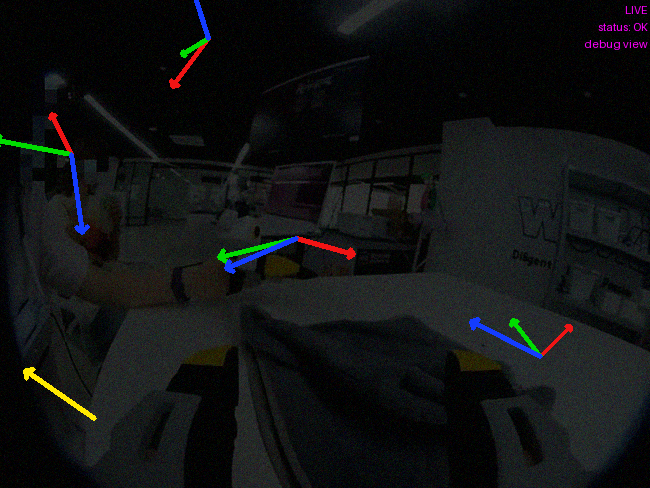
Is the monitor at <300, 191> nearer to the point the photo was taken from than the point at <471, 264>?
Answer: Yep
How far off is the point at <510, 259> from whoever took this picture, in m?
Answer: 1.90 m
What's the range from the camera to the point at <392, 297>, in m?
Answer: 0.57 m
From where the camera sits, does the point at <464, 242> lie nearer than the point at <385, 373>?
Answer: Nope
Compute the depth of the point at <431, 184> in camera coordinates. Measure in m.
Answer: 2.28 m
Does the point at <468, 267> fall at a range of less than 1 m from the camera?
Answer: Nope
